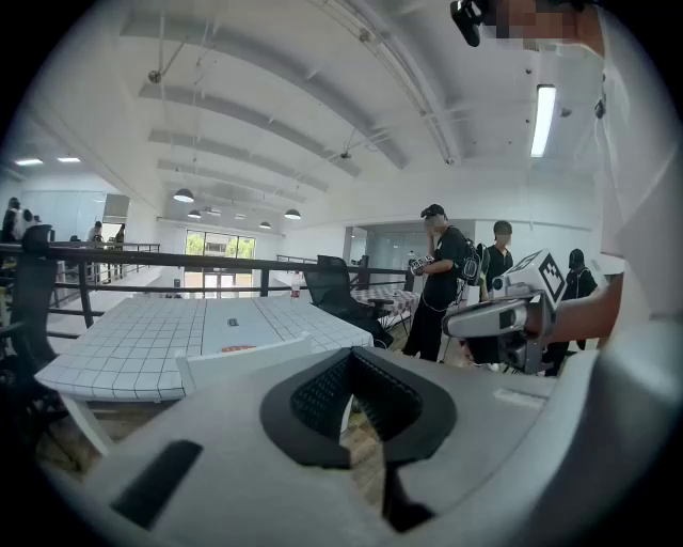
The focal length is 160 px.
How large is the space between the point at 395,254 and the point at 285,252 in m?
3.887

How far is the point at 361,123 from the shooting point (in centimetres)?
221.6

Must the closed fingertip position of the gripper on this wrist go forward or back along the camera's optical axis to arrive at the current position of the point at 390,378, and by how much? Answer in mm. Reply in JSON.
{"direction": "back", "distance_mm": 37}

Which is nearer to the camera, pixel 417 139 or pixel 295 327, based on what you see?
pixel 295 327

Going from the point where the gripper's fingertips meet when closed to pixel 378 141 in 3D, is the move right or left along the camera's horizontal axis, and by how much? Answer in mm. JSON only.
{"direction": "right", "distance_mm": 618}

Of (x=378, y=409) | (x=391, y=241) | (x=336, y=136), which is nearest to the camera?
(x=378, y=409)

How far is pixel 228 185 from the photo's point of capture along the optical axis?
172.91 inches

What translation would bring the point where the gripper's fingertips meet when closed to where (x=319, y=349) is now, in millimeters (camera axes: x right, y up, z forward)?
(-105, -242, 468)

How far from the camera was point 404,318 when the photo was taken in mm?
3134

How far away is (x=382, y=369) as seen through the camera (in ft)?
0.256

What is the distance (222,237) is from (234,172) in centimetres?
234.5

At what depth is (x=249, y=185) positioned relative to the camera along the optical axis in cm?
428.9

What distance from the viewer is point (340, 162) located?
3586 millimetres

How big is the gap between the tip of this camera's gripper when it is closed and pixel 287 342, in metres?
0.412

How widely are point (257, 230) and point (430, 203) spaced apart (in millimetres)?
5718

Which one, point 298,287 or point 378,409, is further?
point 298,287

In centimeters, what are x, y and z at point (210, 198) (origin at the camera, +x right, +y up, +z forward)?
(-478.7, 266.2, 446.5)

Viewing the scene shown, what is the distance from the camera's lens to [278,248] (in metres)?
5.726

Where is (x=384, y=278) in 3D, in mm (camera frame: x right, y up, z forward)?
(733, -104, 2923)

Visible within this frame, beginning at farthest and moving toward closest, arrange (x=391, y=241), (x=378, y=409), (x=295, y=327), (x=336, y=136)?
(x=391, y=241) → (x=336, y=136) → (x=295, y=327) → (x=378, y=409)

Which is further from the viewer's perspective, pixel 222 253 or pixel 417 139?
pixel 222 253

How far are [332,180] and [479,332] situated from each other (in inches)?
206.95

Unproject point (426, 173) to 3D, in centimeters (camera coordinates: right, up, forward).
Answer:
(185.2, 226.0, 310.8)

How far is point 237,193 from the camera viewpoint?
475.1cm

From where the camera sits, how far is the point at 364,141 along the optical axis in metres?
2.574

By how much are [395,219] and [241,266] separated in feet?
11.268

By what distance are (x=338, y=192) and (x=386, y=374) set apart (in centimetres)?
545.3
